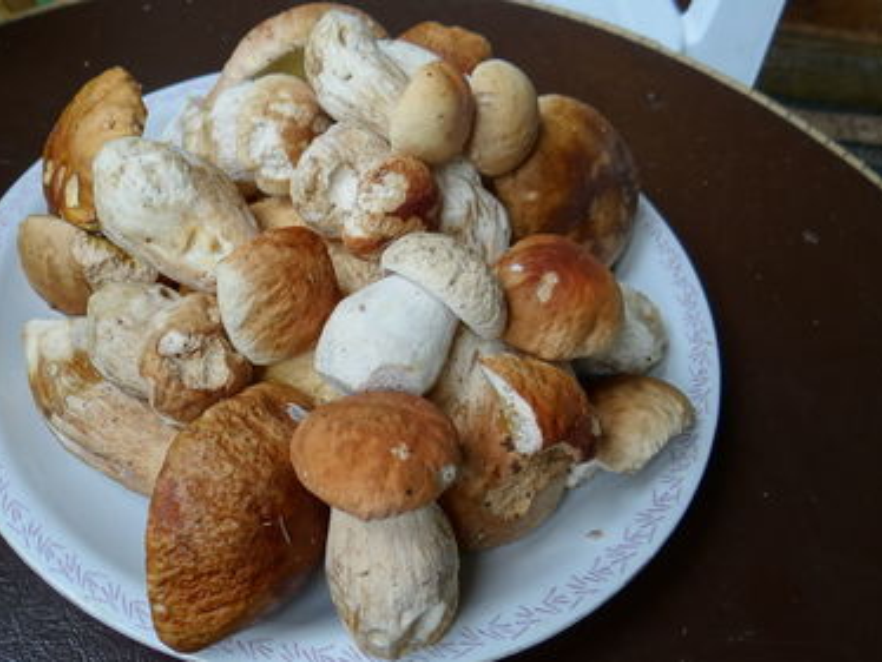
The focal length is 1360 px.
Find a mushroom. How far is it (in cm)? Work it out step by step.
Position in the image: (229, 519)
Opposite edges: (192, 651), (270, 385)
Size in pixels = sqrt((270 - 192)^2 + (651 - 385)^2) = 277 px
Actual size: about 9.2 cm
Distance = focal length * actual size / size in pixels = 1360 * 9.2 / 277 = 45.2 cm
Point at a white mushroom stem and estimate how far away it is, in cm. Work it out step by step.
Position in the image: (395, 578)
Opposite edges: (380, 519), (409, 651)
Size in pixels = sqrt((409 - 380)^2 + (651 - 519)^2) = 135 px
Actual size: about 4.5 cm
Distance = focal length * actual size / size in pixels = 1360 * 4.5 / 135 = 45.3 cm
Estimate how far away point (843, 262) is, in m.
0.66
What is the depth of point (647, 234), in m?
0.60
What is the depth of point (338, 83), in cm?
52.7
